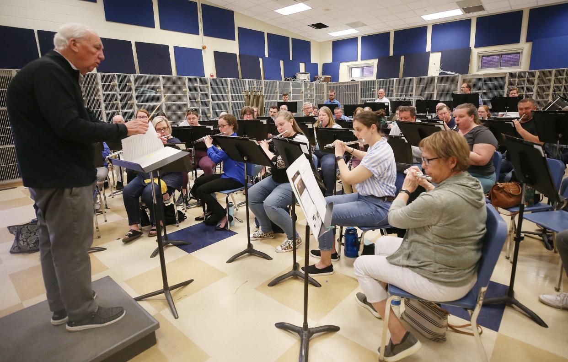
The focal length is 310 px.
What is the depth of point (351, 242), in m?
3.068
